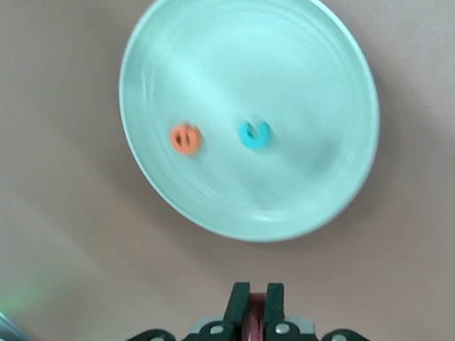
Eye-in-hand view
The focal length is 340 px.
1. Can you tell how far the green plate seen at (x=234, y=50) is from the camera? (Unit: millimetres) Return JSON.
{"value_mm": 251}
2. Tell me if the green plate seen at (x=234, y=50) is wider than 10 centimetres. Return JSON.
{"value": true}
